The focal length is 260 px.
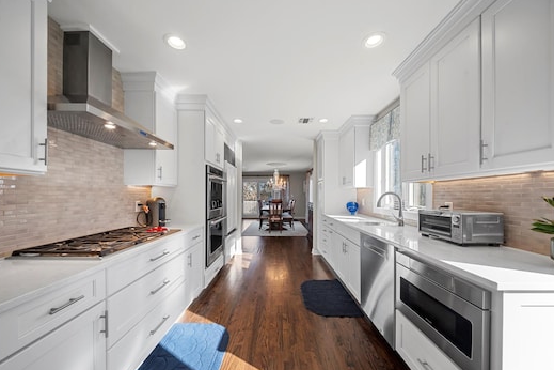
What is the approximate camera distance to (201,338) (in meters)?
2.13

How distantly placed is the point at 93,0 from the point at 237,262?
3944 mm

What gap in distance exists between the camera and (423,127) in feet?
6.83

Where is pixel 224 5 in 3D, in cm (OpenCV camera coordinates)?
(-34, -114, 167)

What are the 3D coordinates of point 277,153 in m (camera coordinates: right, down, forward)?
(-0.02, -0.92, 7.64)

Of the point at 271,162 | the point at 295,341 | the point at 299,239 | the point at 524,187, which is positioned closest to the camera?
the point at 524,187

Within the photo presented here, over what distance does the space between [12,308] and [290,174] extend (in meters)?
12.1

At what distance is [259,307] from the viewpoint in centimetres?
275

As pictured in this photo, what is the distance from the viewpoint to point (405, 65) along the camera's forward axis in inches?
91.7

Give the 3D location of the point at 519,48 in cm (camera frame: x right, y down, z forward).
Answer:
(118, -66, 128)

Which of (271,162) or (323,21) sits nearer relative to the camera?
(323,21)

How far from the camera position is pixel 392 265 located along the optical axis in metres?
1.91

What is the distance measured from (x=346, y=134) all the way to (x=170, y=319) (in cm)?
375

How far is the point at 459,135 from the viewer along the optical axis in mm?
1686

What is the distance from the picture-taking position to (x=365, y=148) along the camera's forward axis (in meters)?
4.08

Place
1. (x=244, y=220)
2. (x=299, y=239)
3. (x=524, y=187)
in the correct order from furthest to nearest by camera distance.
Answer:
(x=244, y=220) > (x=299, y=239) > (x=524, y=187)

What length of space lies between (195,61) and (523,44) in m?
2.28

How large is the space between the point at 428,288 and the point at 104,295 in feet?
5.95

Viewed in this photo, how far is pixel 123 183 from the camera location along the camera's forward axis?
2.57m

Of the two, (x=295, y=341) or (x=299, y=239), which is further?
(x=299, y=239)

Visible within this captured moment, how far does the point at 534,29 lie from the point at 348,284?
2687 millimetres

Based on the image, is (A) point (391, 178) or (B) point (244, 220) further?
(B) point (244, 220)

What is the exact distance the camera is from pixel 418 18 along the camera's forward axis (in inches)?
70.8
